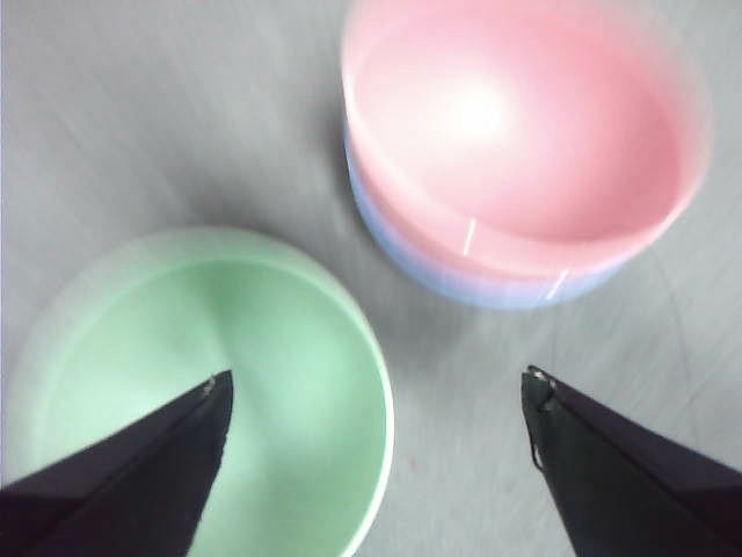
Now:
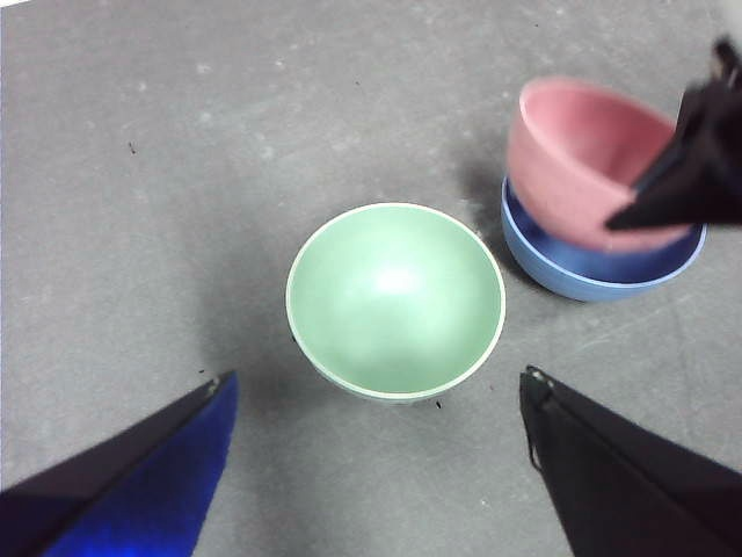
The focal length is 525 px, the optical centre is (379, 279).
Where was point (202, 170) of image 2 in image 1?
out of view
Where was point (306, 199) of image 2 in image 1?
[57, 231]
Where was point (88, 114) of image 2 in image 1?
out of view
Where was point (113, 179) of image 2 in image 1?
out of view
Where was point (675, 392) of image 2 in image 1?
[663, 375]
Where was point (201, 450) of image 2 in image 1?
on the gripper
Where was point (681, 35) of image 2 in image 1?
out of view
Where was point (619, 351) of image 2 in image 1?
[575, 336]
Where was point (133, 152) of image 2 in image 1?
out of view
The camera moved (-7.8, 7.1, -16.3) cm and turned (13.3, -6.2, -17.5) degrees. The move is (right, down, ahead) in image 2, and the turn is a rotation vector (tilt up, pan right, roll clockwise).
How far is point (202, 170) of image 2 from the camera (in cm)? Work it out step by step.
In image 1: out of view, so can't triangulate
Estimated depth ≈ 50.8 cm
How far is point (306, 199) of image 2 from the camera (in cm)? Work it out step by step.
In image 1: (57, 231)
Lens distortion: small
Without the rotation = (57, 231) rotated by (-13.3, 6.2, 17.5) degrees = (143, 271)
Shift in x = 143 − 306 = -163 px
Pixels from centre = 143 − 379 = -236 px
Depth = (focal length × move right − pixels from centre × move ahead) / shift = (525 × (-7.8) − (-236) × (-16.3)) / (-163) = (-4095 − 3846.8) / (-163) = -7941.8 / (-163) = 48.7 cm
